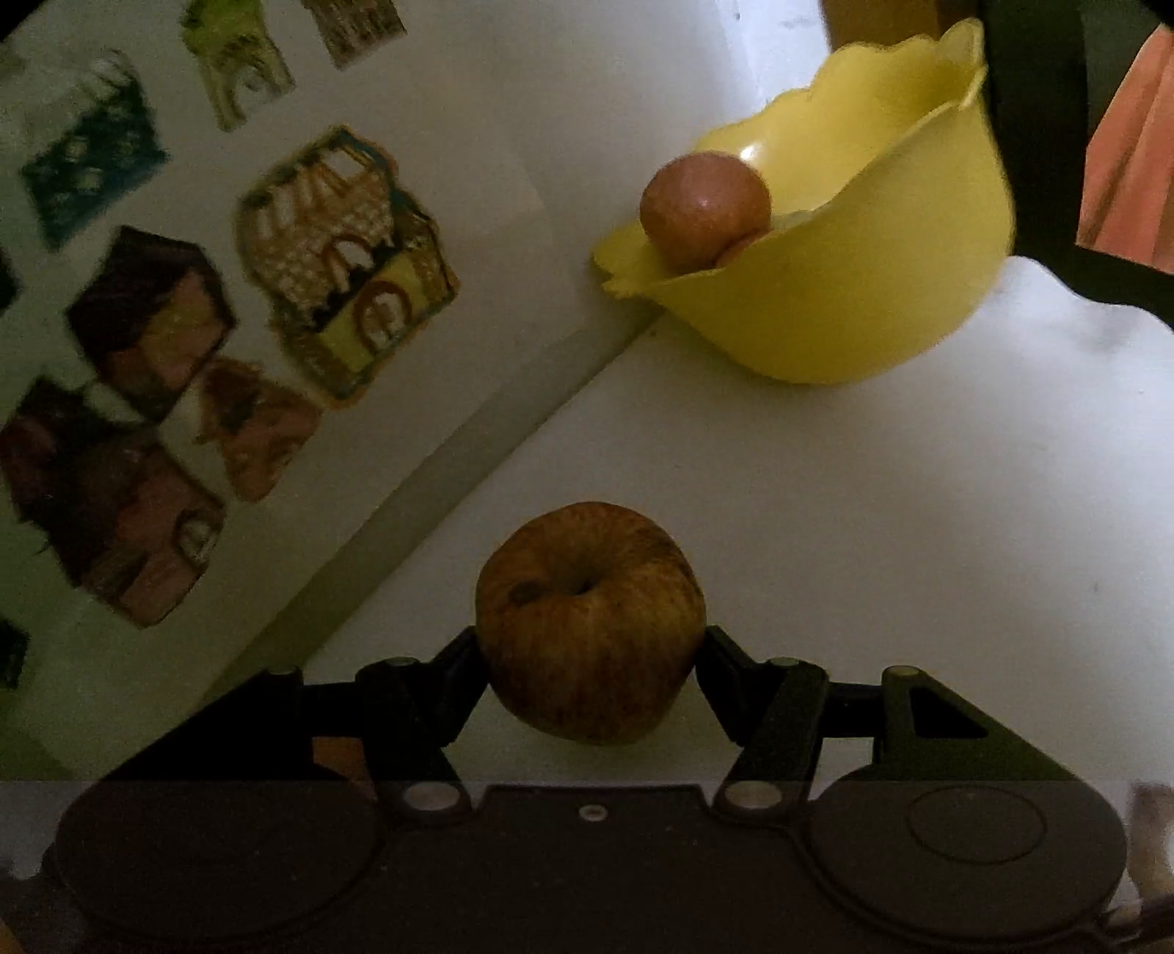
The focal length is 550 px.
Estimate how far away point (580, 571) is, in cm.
12.8
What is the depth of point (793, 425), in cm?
23.7
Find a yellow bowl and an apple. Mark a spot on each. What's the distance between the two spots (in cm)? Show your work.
Yellow bowl: at (878, 164), depth ≈ 11.4 cm
Apple: at (588, 601), depth ≈ 11.4 cm
Difference across the image ≈ 13.9 cm
Depth difference = 11.4 − 11.4 = 0.0 cm
Total distance = √(difference across the image² + depth difference²) = √(13.9² + 0.0²) = 13.9 cm
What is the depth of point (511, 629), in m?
0.115
